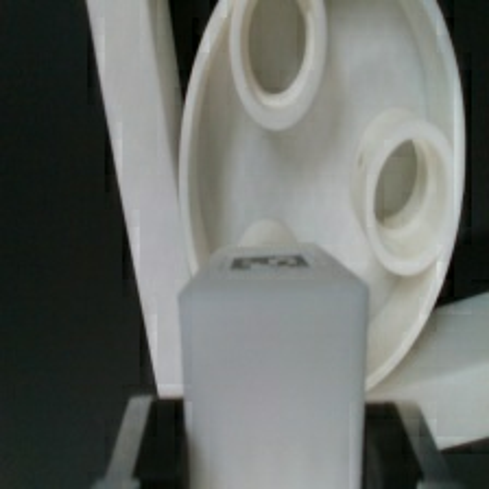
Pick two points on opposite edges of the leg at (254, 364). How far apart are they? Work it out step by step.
Real size ≈ 3.8 cm
Edges: (184, 364), (363, 364)
Apparent size = 363 − 184 = 179 px
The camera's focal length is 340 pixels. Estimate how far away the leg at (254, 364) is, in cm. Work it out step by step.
Distance from the camera = focal length × real size ÷ apparent size = 340 × 3.8 ÷ 179 = 7.2 cm
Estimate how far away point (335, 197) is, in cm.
14.7
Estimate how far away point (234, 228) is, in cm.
15.0
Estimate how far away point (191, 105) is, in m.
0.121
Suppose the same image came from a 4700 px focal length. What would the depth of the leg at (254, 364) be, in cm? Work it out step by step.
Distance from the camera = focal length × real size ÷ apparent size = 4700 × 3.8 ÷ 179 = 99.8 cm
